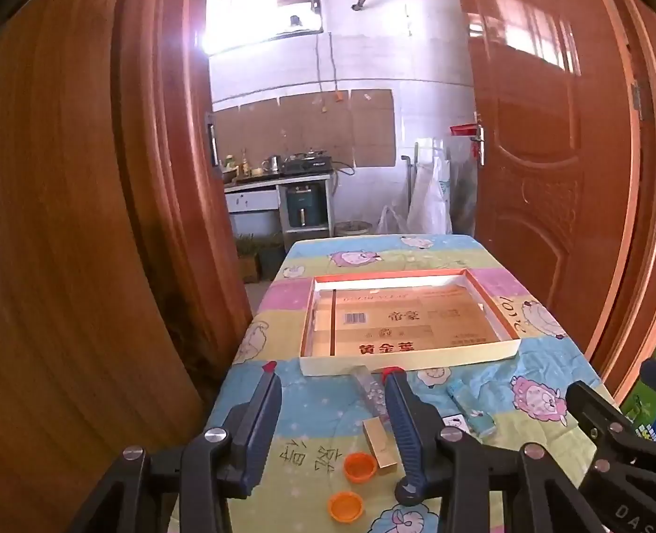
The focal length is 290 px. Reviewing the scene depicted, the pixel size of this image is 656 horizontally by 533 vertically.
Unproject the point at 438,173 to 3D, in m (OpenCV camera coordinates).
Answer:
(0.621, -0.550, 1.518)

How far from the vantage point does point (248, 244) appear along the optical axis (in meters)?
2.203

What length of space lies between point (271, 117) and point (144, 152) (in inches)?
85.34

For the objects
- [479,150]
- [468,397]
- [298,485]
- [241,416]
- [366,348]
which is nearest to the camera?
[241,416]

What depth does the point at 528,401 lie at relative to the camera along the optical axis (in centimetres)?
25.7

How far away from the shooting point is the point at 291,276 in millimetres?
634

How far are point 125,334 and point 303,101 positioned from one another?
2313 mm

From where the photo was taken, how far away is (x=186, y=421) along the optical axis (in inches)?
10.71

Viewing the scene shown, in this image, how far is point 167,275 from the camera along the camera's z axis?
1.057 feet

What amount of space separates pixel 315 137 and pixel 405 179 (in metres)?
0.798

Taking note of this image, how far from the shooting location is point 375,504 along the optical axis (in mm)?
186

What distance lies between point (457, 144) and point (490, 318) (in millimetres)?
2045

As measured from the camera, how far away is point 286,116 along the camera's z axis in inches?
83.17

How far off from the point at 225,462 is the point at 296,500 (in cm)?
20.2

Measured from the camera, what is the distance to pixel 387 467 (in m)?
0.211

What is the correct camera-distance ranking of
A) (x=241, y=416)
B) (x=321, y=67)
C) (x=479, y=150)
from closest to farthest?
(x=241, y=416) < (x=479, y=150) < (x=321, y=67)

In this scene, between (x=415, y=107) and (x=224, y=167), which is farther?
(x=224, y=167)

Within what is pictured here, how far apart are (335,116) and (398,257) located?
1.839 m

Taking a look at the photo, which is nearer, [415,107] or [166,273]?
[166,273]

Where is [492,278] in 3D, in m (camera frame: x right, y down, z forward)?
(0.352, 0.017, 0.550)

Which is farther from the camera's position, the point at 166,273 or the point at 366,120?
the point at 366,120

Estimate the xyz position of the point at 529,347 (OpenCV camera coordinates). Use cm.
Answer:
(30.1, 11.1, 34.2)

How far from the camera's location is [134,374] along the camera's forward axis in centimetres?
21.2
